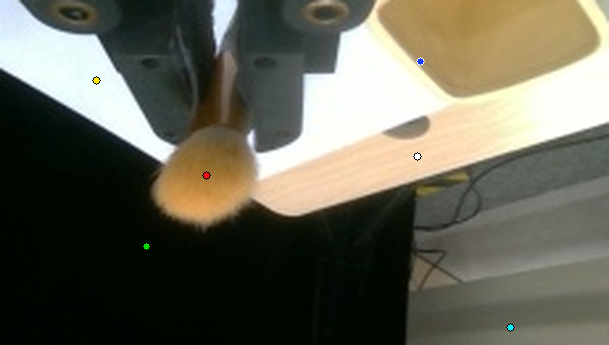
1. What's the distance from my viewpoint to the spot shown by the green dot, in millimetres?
1233 mm
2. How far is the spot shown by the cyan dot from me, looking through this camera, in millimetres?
1581 mm
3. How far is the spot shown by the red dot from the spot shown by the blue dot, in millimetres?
203 mm
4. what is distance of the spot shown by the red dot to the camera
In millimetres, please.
79 mm
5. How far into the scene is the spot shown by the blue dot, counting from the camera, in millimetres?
264 mm
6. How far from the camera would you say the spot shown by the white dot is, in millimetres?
551 mm
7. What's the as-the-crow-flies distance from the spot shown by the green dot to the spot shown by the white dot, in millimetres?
835 mm
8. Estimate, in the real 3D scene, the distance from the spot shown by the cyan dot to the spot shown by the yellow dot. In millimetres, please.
1395 mm
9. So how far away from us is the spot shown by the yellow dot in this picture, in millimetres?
516 mm
